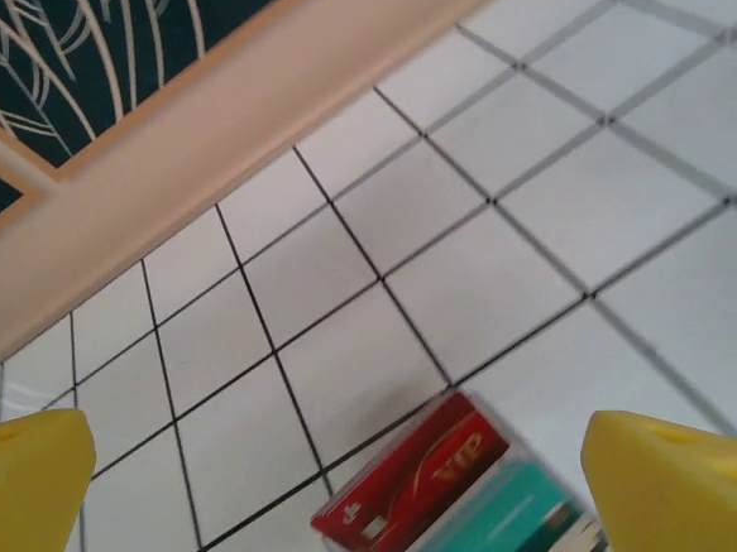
(1) What's the horizontal offset of the red card at pixel column 415, row 476 from the tool tip in this view? Round it. Say it as you would aloud.
Solution: right by four centimetres
(2) Tell me whether the hand should shift up or down, as the wrist camera sees it, to point at the red card at pixel column 415, row 476.
Solution: down
(3) Would you say the teal card at pixel column 510, row 508 is less than 10 centimetres from the gripper's fingertips?
Solution: no
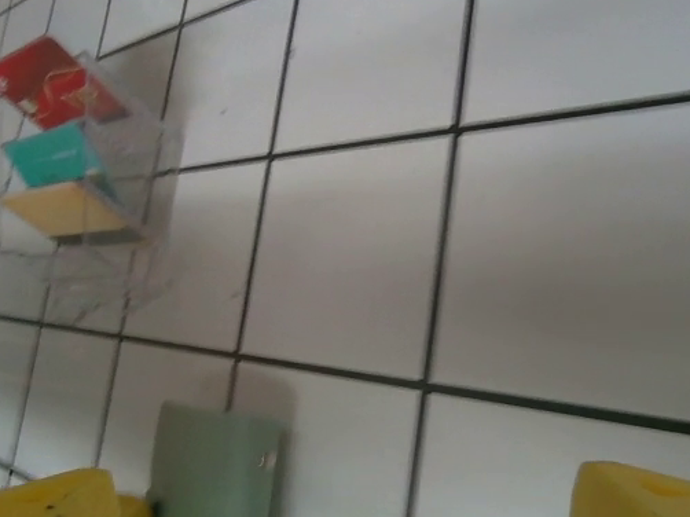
(4) What's the horizontal offset of the tray at pixel column 85, row 164 from the tool tip in this view? Round it. Say it as you would aloud.
Solution: left by thirteen centimetres
(5) Tell me whether the hand should shift up or down, as the wrist camera sees it, to point at the card holder at pixel column 209, row 508.
Solution: down
